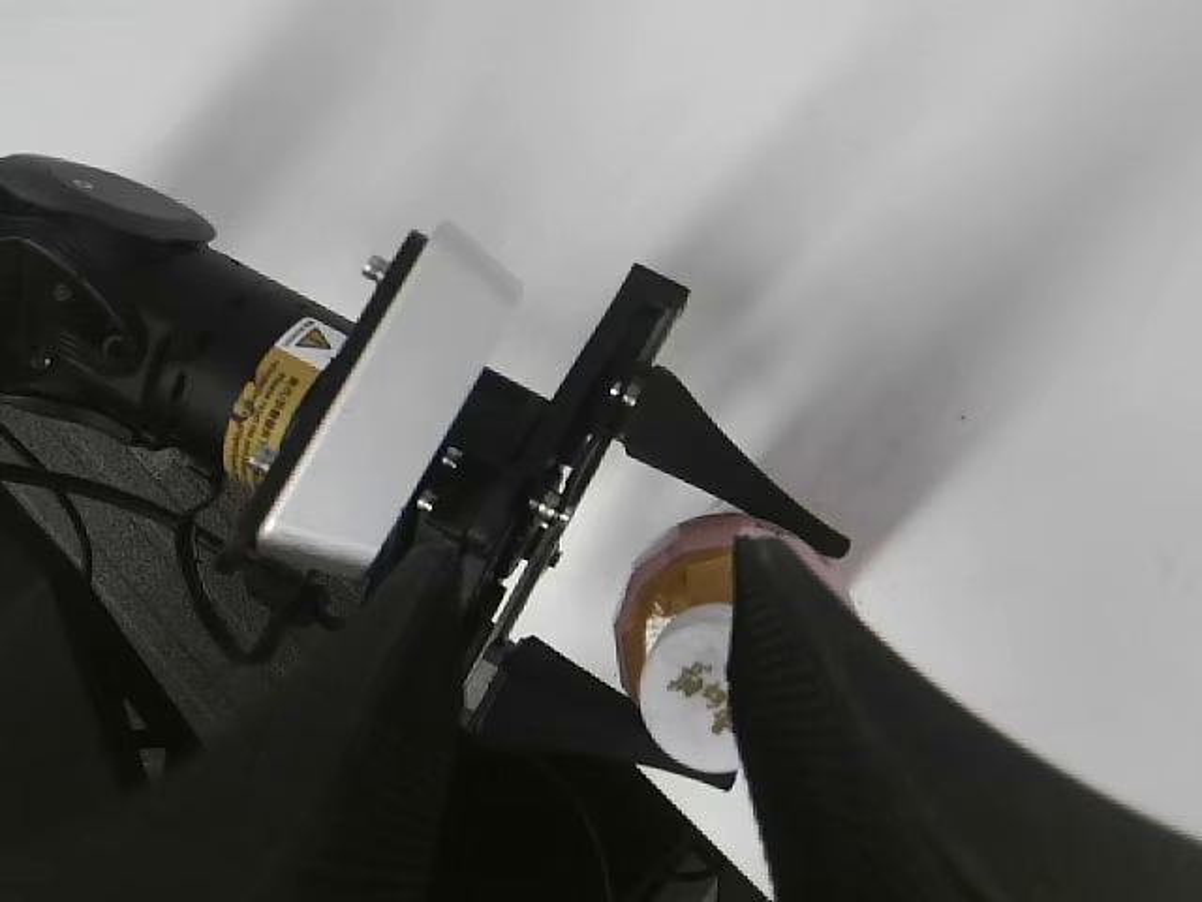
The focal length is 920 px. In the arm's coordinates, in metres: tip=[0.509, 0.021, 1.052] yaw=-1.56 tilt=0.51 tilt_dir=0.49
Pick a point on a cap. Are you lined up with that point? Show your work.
Cap: at (693, 690)
Spot straight below the gripper: (701, 528)
Offset right in the image ≈ 0.005 m
Offset up in the image ≈ -0.026 m
Image right, in the arm's axes = (cos(yaw), sin(yaw)) = (cos(-1.56), sin(-1.56)) = (0.011, -1.000)
Image up, in the arm's axes = (-sin(yaw), cos(yaw)) = (1.000, 0.011)
Move = offset right * image right + offset up * image up = 0.005 * (0.011, -1.000) + (-0.026) * (1.000, 0.011) = (-0.026, -0.005) m
Target = tip + move = (0.509, 0.021) + (-0.026, -0.005) = (0.483, 0.016) m
Distance to move = sqrt((-0.026)^2 + (-0.005)^2) = 0.026 m
Lined up (within 0.02 m)? 0.026 >= 0.02, so no
